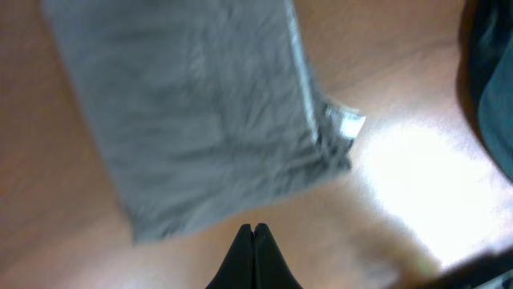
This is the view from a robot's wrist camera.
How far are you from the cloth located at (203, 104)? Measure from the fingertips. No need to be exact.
Approximately 0.23 meters.

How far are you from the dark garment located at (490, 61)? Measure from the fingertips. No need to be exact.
Approximately 0.39 meters.

